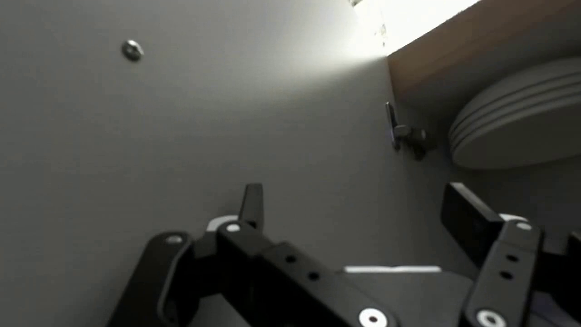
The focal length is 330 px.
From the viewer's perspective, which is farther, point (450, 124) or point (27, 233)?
point (450, 124)

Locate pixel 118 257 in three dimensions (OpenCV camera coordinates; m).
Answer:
(-0.061, 0.033, 0.117)

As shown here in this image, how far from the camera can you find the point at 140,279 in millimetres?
89

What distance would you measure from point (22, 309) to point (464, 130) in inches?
18.20

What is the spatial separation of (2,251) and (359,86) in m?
0.31

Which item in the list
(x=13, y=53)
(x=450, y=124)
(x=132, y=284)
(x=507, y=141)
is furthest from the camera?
(x=450, y=124)

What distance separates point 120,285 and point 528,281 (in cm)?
12.4

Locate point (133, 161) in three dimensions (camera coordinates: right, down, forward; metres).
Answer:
(-0.063, -0.001, 0.132)

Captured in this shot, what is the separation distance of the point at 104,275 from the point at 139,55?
94 mm

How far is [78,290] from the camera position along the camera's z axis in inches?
4.16

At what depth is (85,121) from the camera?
12.2 cm

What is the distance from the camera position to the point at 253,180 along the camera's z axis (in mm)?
180

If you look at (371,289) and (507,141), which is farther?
(507,141)

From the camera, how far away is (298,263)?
3.55 inches

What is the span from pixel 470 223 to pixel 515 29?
30.1 centimetres

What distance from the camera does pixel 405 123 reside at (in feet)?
1.38

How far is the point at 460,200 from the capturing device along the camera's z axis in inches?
5.68

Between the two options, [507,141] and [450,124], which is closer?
[507,141]

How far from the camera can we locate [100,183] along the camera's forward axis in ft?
0.39

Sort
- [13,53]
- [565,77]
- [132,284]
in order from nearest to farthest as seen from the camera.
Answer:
[132,284], [13,53], [565,77]

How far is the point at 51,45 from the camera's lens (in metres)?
0.12

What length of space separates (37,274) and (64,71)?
7.1cm

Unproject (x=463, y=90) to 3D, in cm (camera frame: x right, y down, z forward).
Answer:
(22.2, -9.6, 43.2)
